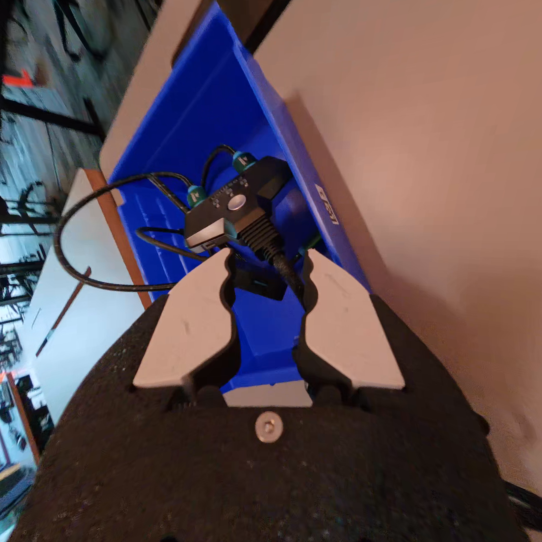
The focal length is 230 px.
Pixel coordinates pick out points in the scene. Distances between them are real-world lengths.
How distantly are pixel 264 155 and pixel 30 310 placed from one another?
123.1cm

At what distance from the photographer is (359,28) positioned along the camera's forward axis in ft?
0.655

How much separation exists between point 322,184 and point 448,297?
15.1 cm

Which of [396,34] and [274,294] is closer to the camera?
[274,294]

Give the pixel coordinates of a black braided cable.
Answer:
[58, 244]

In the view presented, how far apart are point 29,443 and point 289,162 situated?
8.885 feet

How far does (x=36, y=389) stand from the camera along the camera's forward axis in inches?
75.67

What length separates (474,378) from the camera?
19.4cm

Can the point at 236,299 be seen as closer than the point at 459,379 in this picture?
No

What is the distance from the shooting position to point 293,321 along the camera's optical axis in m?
0.278

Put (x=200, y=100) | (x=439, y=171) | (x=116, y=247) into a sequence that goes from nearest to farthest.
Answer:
(x=439, y=171)
(x=200, y=100)
(x=116, y=247)

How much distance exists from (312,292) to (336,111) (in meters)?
0.209

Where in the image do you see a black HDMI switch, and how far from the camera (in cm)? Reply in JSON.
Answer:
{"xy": [234, 202], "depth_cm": 16.3}

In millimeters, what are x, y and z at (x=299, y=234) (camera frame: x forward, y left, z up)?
(223, -28, 36)

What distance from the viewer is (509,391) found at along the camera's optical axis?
7.23 inches

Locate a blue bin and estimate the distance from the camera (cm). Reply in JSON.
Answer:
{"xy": [187, 123], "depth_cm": 23.0}

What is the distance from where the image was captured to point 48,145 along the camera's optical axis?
2.460 metres

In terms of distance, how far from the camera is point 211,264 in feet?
0.359

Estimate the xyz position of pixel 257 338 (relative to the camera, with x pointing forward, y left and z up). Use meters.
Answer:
(0.315, 0.019, -0.094)

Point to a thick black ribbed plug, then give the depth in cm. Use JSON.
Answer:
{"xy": [261, 234], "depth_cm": 14.4}

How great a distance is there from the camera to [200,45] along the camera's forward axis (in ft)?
0.565
